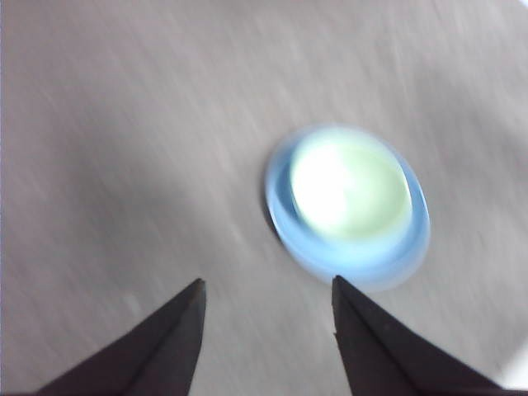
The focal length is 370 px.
Relative to the camera, the blue plate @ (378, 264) sits at a depth of 43.5cm.
The blue plate is positioned to the gripper's right.
